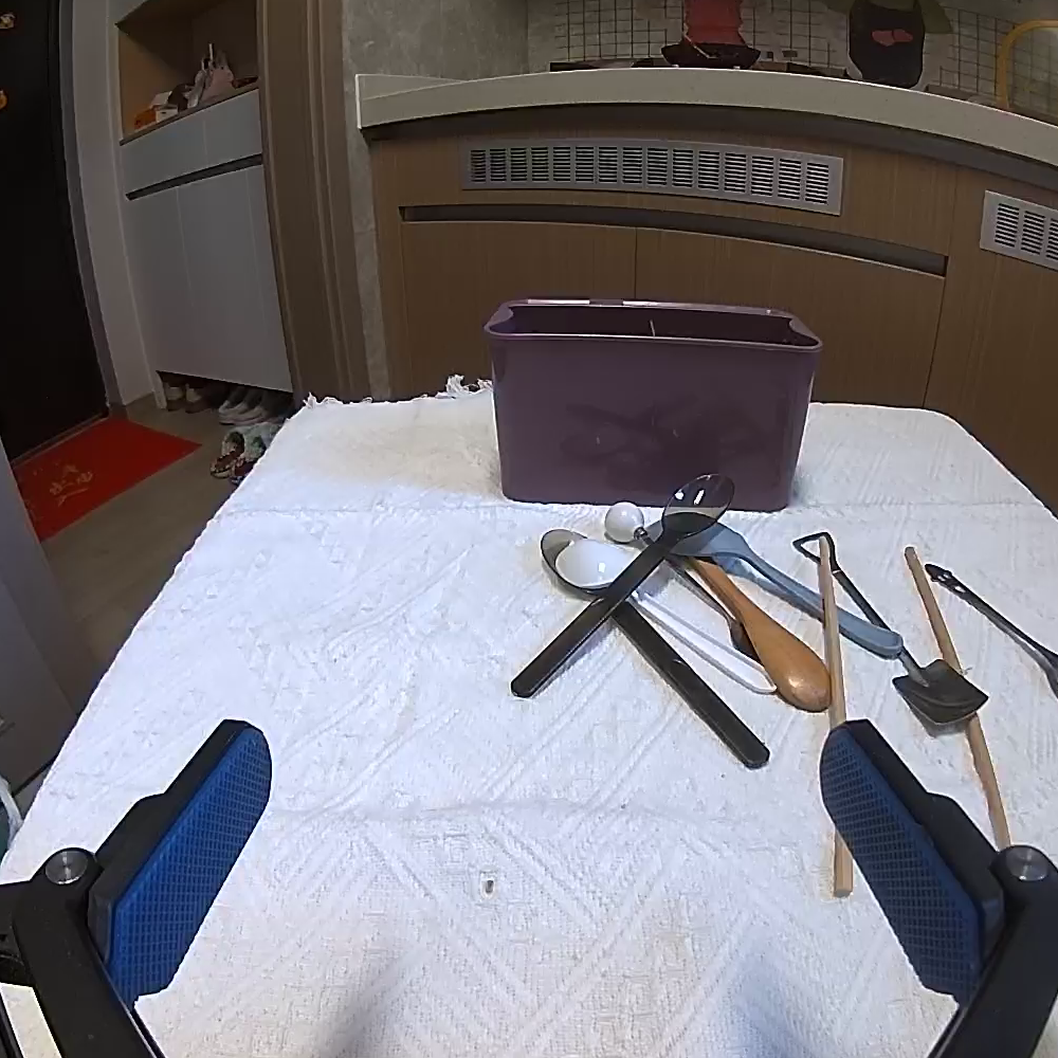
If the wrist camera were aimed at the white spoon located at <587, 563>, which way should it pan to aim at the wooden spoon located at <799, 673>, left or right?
right

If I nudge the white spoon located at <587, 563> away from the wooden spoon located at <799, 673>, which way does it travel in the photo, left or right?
left

